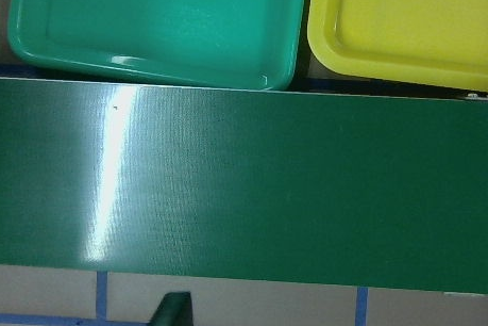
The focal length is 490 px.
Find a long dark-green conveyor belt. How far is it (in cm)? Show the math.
Location: (399, 193)
Endpoints: (276, 279), (285, 93)
Apparent span = √((285 - 276)² + (279 - 93)²) = 186 px
Physical span ≈ 14.5 cm
Distance from the camera = focal length × physical span / apparent span = 490 × 14.5 / 186 = 38.2 cm
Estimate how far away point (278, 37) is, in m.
0.43
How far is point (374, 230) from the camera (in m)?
0.38
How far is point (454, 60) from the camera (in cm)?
43.7
